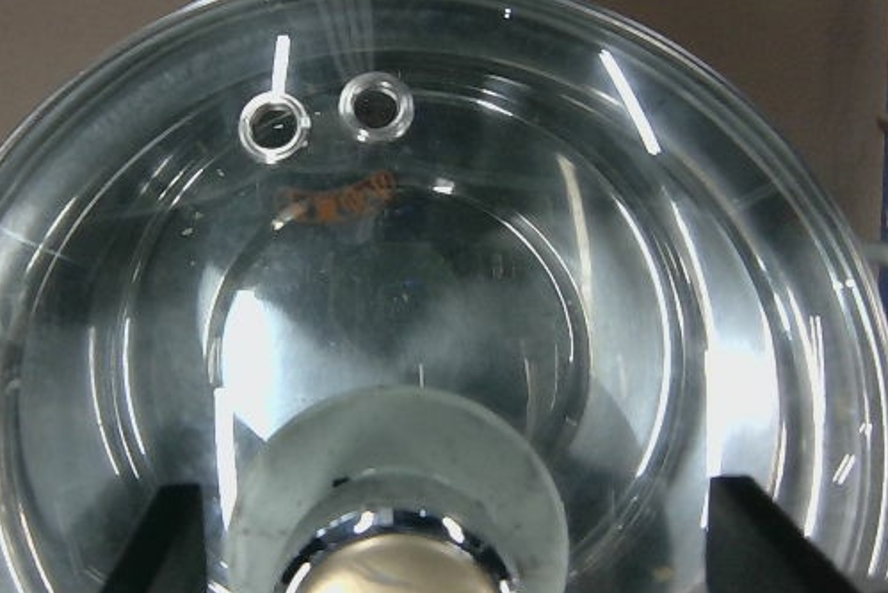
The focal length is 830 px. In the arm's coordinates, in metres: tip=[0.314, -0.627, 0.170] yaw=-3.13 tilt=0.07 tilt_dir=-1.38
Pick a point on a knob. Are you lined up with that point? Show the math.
Knob: at (394, 592)
Going straight down, the gripper lands at: (448, 495)
Gap right in the picture ≈ -0.010 m
Gap up in the picture ≈ -0.007 m
Picture right, in the arm's axes = (cos(yaw), sin(yaw)) = (cos(-3.13), sin(-3.13)) = (-1.000, -0.012)
Picture up, in the arm's axes = (-sin(yaw), cos(yaw)) = (0.012, -1.000)
Move = gap right × picture right + gap up × picture up = -0.010 × (-1.000, -0.012) + (-0.007) × (0.012, -1.000) = (0.010, 0.007) m
New position = tip + move = (0.314, -0.627) + (0.010, 0.007) = (0.324, -0.620) m
Distance to move = √(0.010² + 0.007²) = 0.012 m
Lined up (within 0.02 m)? 0.012 < 0.02, so yes
